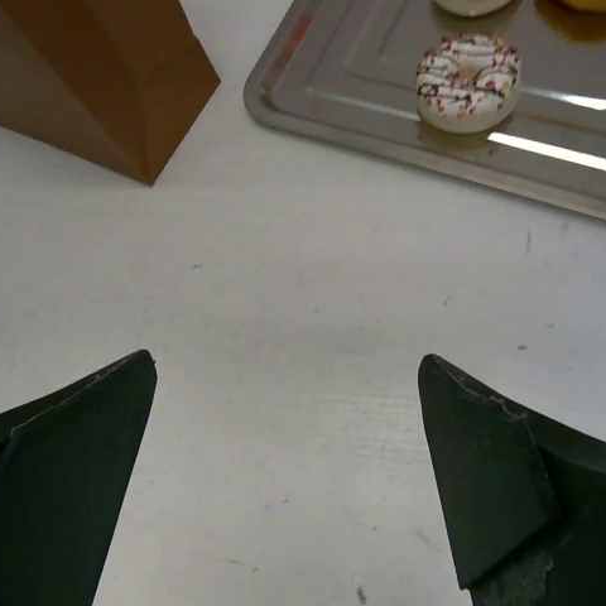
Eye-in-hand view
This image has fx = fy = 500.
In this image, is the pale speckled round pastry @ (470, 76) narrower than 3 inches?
yes
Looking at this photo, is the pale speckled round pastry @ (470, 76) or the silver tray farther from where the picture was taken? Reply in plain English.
Comparing how far the pale speckled round pastry @ (470, 76) and the silver tray are from the camera, the farther is the silver tray.
